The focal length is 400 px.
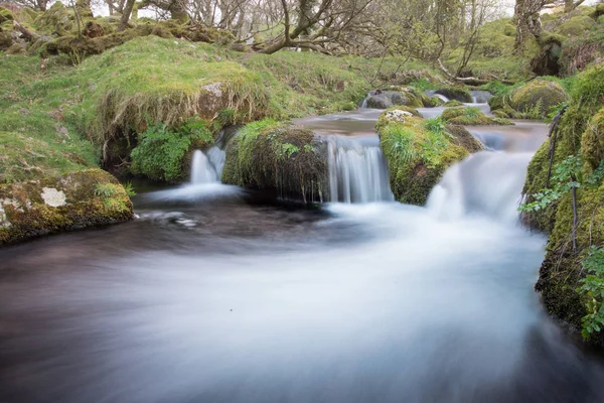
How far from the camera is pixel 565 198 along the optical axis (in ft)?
9.90

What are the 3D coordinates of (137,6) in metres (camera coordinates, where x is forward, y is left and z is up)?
(17.64, 7.22, 8.54)

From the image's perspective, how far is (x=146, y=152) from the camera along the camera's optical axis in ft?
24.3

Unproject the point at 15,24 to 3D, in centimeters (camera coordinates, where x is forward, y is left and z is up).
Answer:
(1424, 1014, 625)

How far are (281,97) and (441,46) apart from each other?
400 inches

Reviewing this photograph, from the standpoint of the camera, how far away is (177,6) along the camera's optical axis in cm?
1501

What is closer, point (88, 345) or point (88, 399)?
point (88, 399)

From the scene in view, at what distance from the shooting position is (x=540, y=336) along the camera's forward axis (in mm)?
2797

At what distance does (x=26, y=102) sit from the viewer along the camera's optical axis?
348 inches

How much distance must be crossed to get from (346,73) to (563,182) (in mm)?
13012

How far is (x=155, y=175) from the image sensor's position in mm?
7527

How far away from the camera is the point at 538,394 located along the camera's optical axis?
2355 mm

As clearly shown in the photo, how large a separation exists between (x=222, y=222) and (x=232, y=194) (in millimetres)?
1208

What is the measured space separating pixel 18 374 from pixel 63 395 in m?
0.35

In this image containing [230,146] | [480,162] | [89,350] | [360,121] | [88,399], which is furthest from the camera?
[360,121]

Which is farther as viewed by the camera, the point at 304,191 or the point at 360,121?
the point at 360,121

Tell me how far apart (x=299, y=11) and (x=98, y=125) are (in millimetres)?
6842

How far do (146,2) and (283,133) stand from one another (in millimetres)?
12349

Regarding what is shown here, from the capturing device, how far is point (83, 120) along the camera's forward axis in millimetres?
8086

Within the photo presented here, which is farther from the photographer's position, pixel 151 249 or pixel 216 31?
pixel 216 31

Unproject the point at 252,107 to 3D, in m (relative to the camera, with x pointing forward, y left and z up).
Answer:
(8.00, 0.99, 1.87)

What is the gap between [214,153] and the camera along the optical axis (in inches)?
293

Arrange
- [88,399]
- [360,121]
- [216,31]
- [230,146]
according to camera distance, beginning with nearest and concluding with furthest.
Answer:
[88,399]
[230,146]
[360,121]
[216,31]
